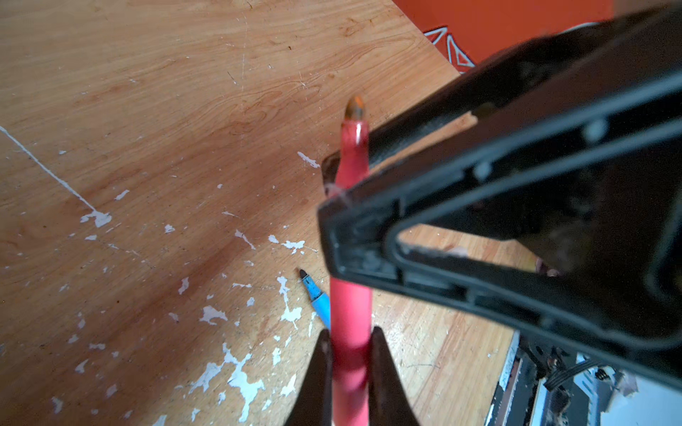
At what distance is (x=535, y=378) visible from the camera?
268 mm

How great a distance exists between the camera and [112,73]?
0.724ft

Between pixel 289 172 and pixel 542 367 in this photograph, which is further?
pixel 542 367

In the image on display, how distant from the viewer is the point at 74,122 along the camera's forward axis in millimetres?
195

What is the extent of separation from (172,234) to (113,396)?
0.10 metres

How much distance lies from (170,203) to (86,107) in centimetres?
10.6

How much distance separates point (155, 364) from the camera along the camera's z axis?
6.30 inches

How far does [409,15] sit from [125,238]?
0.63 metres

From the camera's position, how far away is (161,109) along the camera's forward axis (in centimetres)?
22.5

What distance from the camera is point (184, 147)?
220 millimetres

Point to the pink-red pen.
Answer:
(351,313)

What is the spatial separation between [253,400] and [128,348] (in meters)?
0.09

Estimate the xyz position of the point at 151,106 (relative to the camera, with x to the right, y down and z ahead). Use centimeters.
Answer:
(-18.2, -8.5, 22.2)

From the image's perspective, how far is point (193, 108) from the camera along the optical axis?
23.6 centimetres

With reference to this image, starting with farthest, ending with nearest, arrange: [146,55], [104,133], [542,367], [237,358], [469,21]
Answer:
[469,21]
[542,367]
[146,55]
[104,133]
[237,358]

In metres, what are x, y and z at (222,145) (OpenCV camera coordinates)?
(-0.122, -0.054, 0.233)

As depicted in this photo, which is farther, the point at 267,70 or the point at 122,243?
the point at 267,70

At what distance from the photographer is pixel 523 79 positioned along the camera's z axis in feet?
0.26
